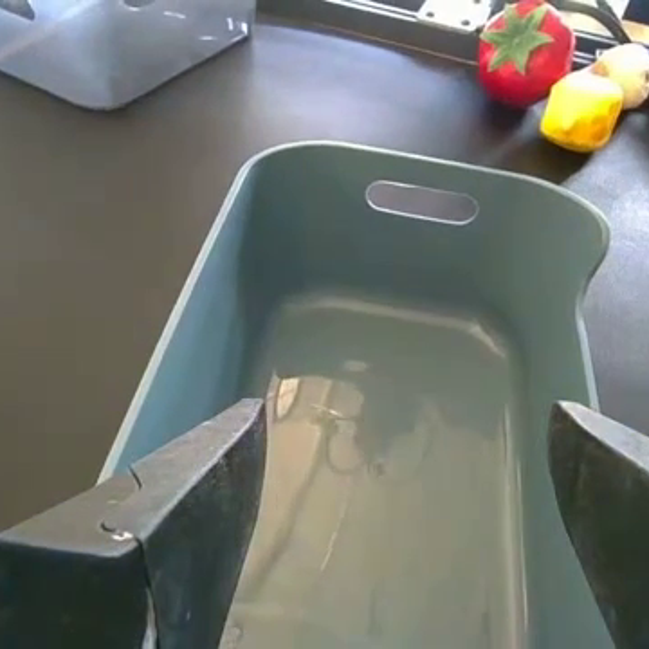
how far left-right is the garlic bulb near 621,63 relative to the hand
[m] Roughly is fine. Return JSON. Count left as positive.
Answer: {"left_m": -0.19}
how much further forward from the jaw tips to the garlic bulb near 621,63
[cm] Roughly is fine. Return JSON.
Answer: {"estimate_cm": 36}
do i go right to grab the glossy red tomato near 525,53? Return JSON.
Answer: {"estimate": true}
